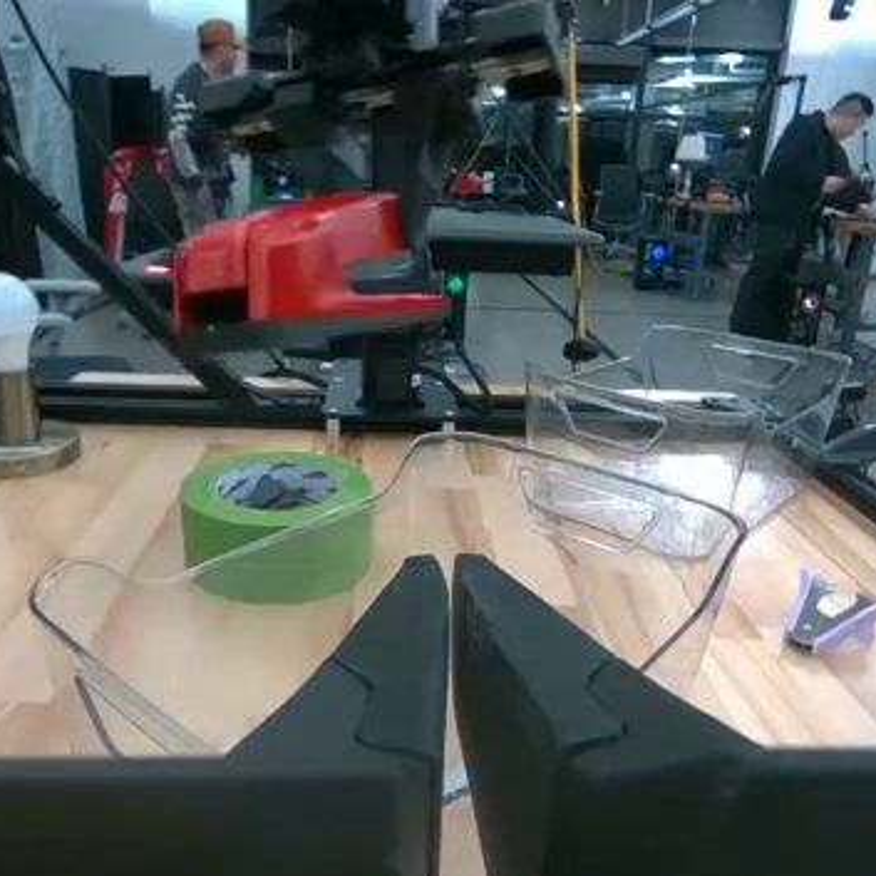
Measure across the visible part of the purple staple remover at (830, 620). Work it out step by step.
Physical size ~ 4.8 cm
Opposite edges: (794, 605), (872, 639)
Apparent size = sqrt((872 - 794)**2 + (639 - 605)**2) = 85 px
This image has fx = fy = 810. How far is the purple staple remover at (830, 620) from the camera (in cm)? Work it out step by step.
Distance from the camera = focal length * physical size / apparent size = 810 * 4.8 / 85 = 45.7 cm
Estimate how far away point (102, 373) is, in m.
0.871
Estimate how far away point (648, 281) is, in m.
5.471
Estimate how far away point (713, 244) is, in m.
5.432
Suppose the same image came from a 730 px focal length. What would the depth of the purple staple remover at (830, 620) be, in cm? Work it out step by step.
Distance from the camera = focal length * physical size / apparent size = 730 * 4.8 / 85 = 41.2 cm
